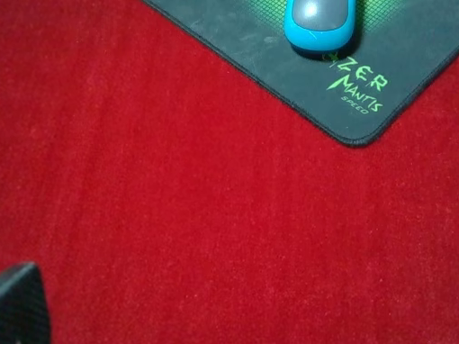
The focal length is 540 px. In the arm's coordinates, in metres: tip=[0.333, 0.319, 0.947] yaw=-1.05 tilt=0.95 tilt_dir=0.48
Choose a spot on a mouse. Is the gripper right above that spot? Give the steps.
Mouse: at (321, 5)
Where the gripper would land: below the picture
Offset right in the picture ≈ 0.062 m
Offset up in the picture ≈ 0.278 m
Picture right, in the arm's axes = (cos(yaw), sin(yaw)) = (cos(-1.05), sin(-1.05)) = (0.498, -0.867)
Picture up, in the arm's axes = (-sin(yaw), cos(yaw)) = (0.867, 0.498)
Move = offset right × picture right + offset up × picture up = 0.062 × (0.498, -0.867) + 0.278 × (0.867, 0.498) = (0.272, 0.085) m
New position = tip + move = (0.333, 0.319) + (0.272, 0.085) = (0.605, 0.404) m
Distance to move = √(0.272² + 0.085²) = 0.285 m
Lined up (within 0.02 m)? 0.285 ≥ 0.02, so no
